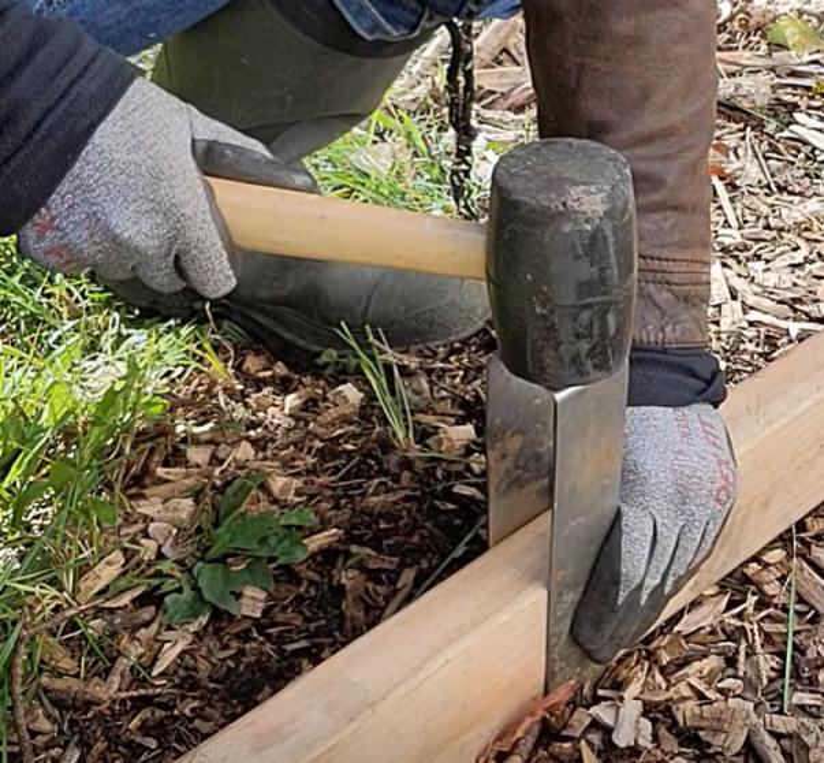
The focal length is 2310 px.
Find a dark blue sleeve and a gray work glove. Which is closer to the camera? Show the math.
Dark blue sleeve: pixel (675, 378), depth ≈ 130.5 cm
Gray work glove: pixel (152, 197), depth ≈ 117.5 cm
Comparison: 117.5 < 130.5
Closer to the camera: gray work glove
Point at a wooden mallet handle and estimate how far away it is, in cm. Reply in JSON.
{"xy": [349, 230], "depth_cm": 118.3}
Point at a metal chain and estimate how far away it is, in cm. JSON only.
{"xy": [462, 115], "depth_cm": 156.8}
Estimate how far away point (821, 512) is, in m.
1.44
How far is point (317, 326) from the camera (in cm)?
157.2
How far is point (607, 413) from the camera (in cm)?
119.1
